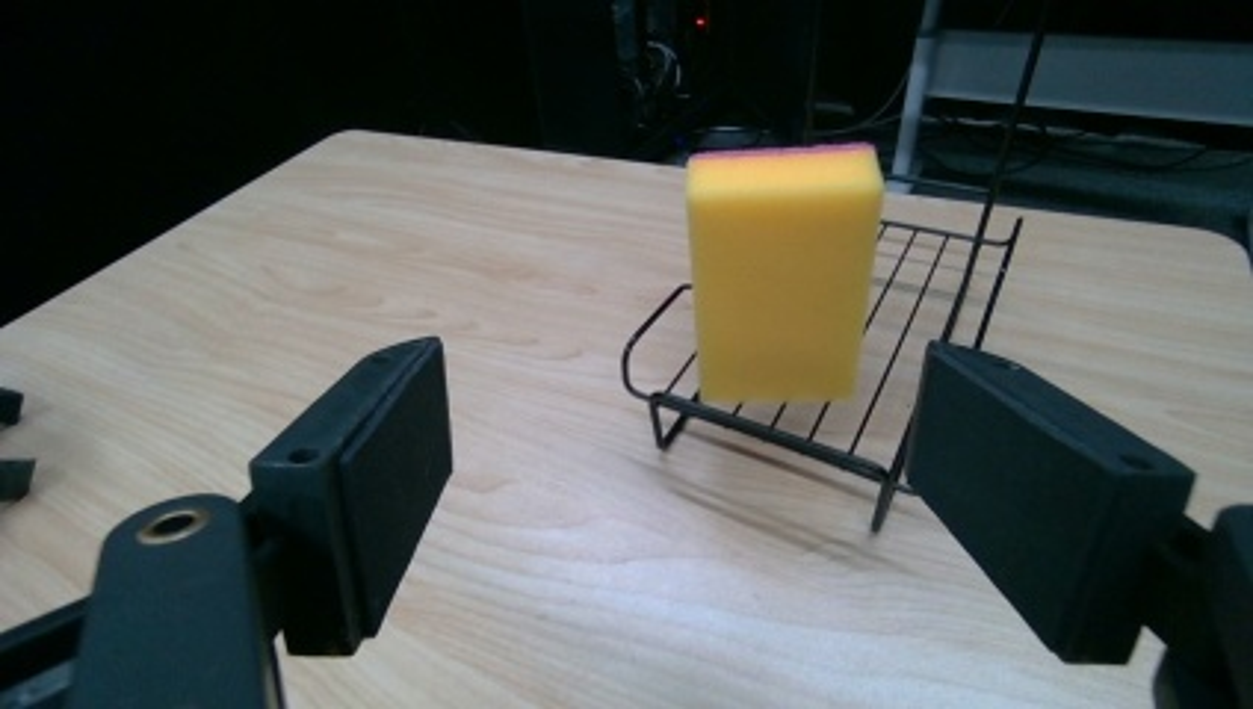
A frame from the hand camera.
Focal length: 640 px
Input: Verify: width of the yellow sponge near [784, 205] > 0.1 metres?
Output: no
